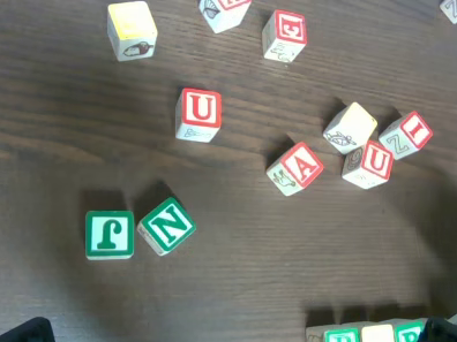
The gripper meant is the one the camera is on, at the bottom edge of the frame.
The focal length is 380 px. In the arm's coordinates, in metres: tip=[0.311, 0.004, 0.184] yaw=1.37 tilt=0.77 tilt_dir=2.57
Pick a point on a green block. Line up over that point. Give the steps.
Green block: at (109, 225)
Where the gripper would land: (144, 314)
Offset right in the picture ≈ -0.030 m
Offset up in the picture ≈ 0.058 m
Picture right, in the arm's axes = (cos(yaw), sin(yaw)) = (cos(1.37), sin(1.37)) = (0.199, 0.980)
Picture up, in the arm's axes = (-sin(yaw), cos(yaw)) = (-0.980, 0.199)
Move = offset right × picture right + offset up × picture up = -0.030 × (0.199, 0.980) + 0.058 × (-0.980, 0.199) = (-0.063, -0.018) m
Target = tip + move = (0.311, 0.004) + (-0.063, -0.018) = (0.248, -0.014) m
Length of the move = √((-0.063)² + (-0.018)²) = 0.066 m
Lined up before moving (within 0.02 m)? 0.066 ≥ 0.02, so no
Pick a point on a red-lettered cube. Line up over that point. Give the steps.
Red-lettered cube: at (199, 111)
Where the gripper would land: (144, 314)
Offset right in the picture ≈ 0.028 m
Offset up in the picture ≈ 0.151 m
Picture right, in the arm's axes = (cos(yaw), sin(yaw)) = (cos(1.37), sin(1.37)) = (0.199, 0.980)
Picture up, in the arm's axes = (-sin(yaw), cos(yaw)) = (-0.980, 0.199)
Move = offset right × picture right + offset up × picture up = 0.028 × (0.199, 0.980) + 0.151 × (-0.980, 0.199) = (-0.142, 0.057) m
Target = tip + move = (0.311, 0.004) + (-0.142, 0.057) = (0.169, 0.061) m
Length of the move = √((-0.142)² + 0.057²) = 0.153 m
Lined up before moving (within 0.02 m)? 0.153 ≥ 0.02, so no
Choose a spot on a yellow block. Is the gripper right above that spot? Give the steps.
Yellow block: at (136, 30)
Where the gripper would land: (144, 314)
Offset right in the picture ≈ -0.024 m
Offset up in the picture ≈ 0.208 m
Picture right, in the arm's axes = (cos(yaw), sin(yaw)) = (cos(1.37), sin(1.37)) = (0.199, 0.980)
Picture up, in the arm's axes = (-sin(yaw), cos(yaw)) = (-0.980, 0.199)
Move = offset right × picture right + offset up × picture up = -0.024 × (0.199, 0.980) + 0.208 × (-0.980, 0.199) = (-0.209, 0.018) m
Target = tip + move = (0.311, 0.004) + (-0.209, 0.018) = (0.102, 0.022) m
Length of the move = √((-0.209)² + 0.018²) = 0.210 m
Lined up (within 0.02 m)? 0.210 ≥ 0.02, so no
